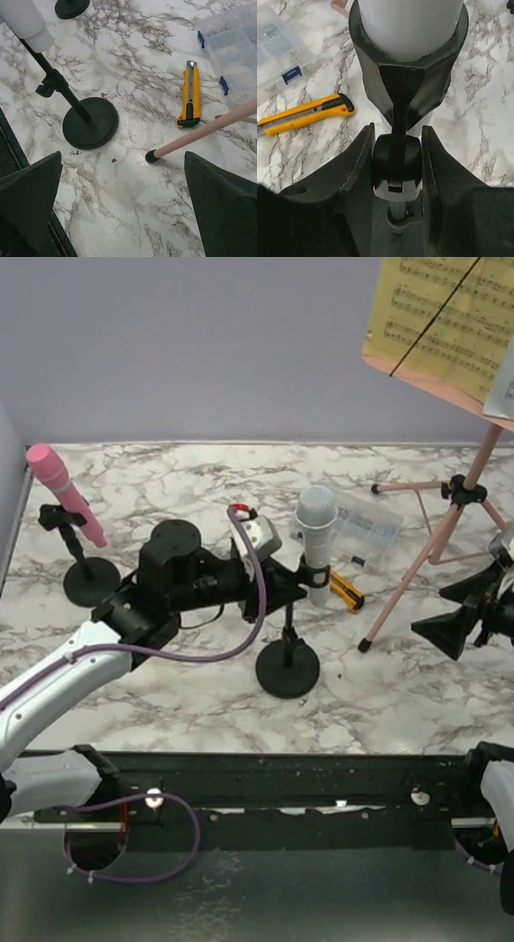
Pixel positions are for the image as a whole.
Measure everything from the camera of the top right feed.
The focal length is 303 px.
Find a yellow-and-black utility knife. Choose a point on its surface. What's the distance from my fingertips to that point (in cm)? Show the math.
Where the fingertips would meet: pixel (399, 133), depth ≈ 14.9 cm
Yellow-and-black utility knife: pixel (299, 115), depth ≈ 41.7 cm
Forward = object depth - fingertip depth = 41.7 - 14.9 = 26.8 cm
Right of the fingertips ≈ -15.1 cm
Down from the fingertips ≈ 0.9 cm
Distance = √(forward² + right² + down²) = √(26.8² + (-15.1)² + 0.9²) = 30.8 cm
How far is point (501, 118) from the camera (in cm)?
46.2
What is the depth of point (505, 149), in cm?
43.6
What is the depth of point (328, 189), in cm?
7.4
